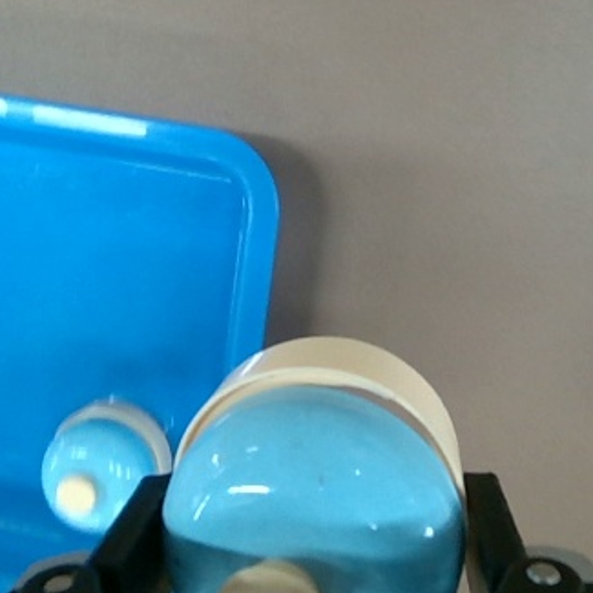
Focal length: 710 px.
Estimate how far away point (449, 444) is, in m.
0.142
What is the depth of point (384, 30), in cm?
33.2
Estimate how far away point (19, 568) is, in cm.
37.9
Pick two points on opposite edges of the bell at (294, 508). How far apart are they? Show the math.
Physical size ≈ 5.6 cm
Endpoints: (163, 508), (464, 508)
Apparent size = 464 − 163 = 301 px
